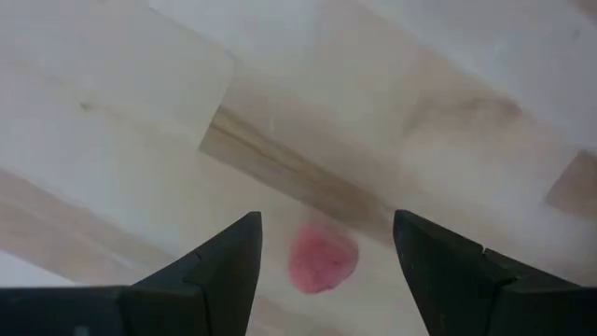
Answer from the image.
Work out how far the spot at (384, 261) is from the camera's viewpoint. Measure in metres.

0.153 m

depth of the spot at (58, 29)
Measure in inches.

5.0 in

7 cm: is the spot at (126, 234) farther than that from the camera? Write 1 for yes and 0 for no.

1

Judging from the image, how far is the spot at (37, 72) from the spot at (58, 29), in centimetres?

2.1 cm

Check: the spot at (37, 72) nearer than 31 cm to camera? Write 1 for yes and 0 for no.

1

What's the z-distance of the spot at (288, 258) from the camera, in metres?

0.152 m

